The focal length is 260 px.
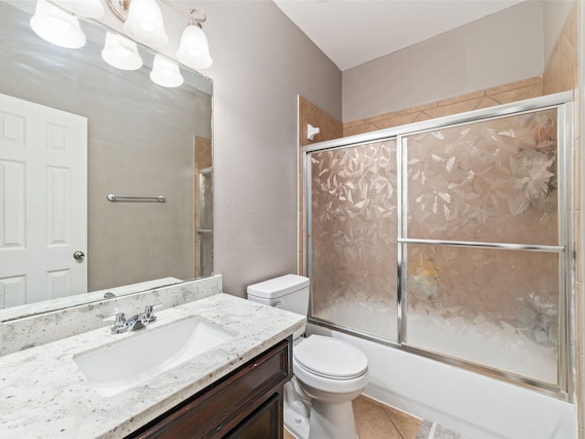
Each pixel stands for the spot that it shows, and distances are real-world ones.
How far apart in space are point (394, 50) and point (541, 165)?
161 cm

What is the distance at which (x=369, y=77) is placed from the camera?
2.48 m

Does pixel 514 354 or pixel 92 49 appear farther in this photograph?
pixel 514 354

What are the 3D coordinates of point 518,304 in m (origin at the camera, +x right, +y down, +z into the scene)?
(1.16, 0.44, 1.38)

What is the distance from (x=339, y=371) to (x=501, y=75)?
2276mm

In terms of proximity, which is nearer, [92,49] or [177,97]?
[92,49]

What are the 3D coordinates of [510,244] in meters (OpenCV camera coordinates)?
(1.12, 0.13, 1.38)

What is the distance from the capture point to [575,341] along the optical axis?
47.4 inches

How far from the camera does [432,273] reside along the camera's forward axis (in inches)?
63.6

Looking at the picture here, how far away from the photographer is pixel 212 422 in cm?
68

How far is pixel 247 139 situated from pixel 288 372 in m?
1.23

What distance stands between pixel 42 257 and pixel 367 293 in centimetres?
175

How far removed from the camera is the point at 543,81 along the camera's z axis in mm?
1768

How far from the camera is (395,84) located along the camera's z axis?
2347 millimetres

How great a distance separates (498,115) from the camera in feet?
4.56

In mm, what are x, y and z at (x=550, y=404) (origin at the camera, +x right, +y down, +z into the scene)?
(1216, 875, 1274)

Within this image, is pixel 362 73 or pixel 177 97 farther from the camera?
pixel 362 73

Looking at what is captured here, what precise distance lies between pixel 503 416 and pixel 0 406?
1.99 meters

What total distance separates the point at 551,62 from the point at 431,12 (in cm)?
83

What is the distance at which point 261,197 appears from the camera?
1.66 m

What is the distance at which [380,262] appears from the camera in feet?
5.89

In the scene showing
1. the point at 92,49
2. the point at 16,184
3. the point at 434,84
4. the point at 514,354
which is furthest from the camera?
the point at 434,84

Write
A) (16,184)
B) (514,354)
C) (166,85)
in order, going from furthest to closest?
(514,354) > (166,85) > (16,184)
